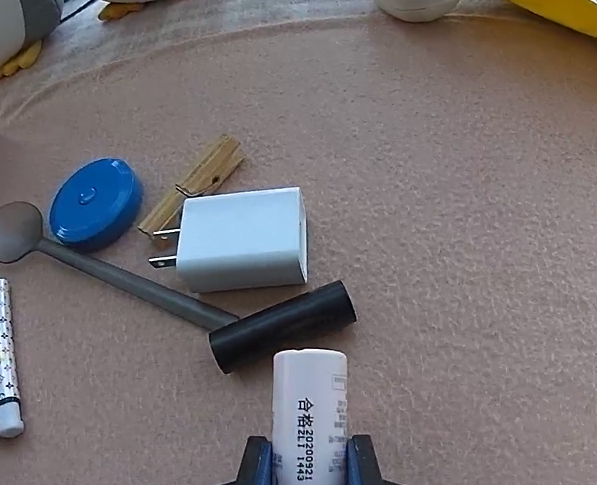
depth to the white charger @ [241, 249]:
16 cm
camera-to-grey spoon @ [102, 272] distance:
19 cm
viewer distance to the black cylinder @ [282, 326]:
15 cm
